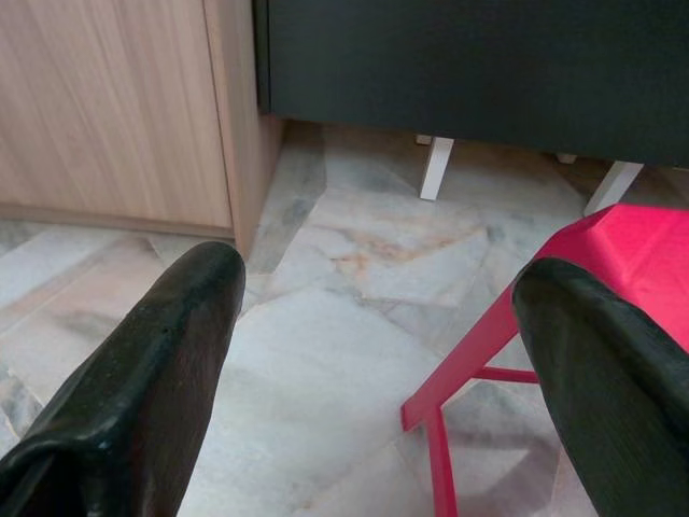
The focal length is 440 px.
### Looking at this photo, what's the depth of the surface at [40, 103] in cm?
60.8 cm

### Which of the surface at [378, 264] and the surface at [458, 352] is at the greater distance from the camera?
The surface at [378, 264]

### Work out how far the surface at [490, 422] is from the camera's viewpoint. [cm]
66.6 cm

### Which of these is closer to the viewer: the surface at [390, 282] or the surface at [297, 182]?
The surface at [390, 282]

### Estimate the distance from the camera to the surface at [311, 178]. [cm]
104.9 cm

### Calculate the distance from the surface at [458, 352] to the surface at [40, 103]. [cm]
65.2 cm

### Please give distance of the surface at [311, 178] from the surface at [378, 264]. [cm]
30.7 cm

